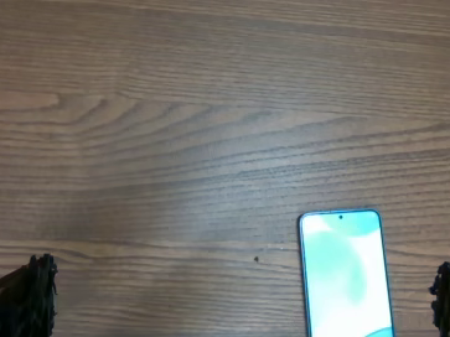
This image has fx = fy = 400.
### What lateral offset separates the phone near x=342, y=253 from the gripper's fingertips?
8.1cm right

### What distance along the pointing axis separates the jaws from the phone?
20.2cm

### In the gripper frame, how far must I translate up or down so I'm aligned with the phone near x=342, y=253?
16.6cm down

